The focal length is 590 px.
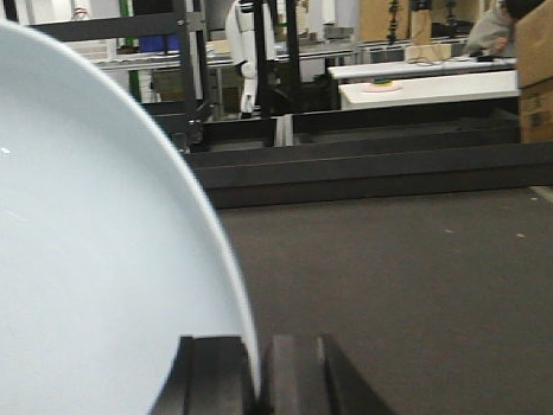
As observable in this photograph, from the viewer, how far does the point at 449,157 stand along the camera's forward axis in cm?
104.5

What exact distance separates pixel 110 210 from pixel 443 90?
2327 millimetres

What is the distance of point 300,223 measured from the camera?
1.00 metres

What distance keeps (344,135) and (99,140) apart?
1821 mm

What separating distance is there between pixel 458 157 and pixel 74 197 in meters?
0.97

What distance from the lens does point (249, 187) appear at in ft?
3.52

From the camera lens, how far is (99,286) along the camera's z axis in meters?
0.15

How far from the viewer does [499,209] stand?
0.99 meters

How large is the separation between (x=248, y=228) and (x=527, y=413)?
1.869ft

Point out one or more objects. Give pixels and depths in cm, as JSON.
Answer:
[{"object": "plate", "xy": [27, 285], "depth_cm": 15.8}, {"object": "grey mat", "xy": [442, 308], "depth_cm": 69.6}]

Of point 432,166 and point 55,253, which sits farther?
point 432,166

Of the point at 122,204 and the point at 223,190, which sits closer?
the point at 122,204

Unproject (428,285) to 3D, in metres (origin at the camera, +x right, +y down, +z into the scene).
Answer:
(0.194, 0.100, 0.758)

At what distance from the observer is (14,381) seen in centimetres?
15.5

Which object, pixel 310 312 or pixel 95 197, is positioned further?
pixel 310 312

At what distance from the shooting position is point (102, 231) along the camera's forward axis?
0.506 feet

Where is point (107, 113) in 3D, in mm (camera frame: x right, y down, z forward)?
(-42, -23, 144)

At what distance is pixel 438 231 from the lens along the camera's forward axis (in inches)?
36.18
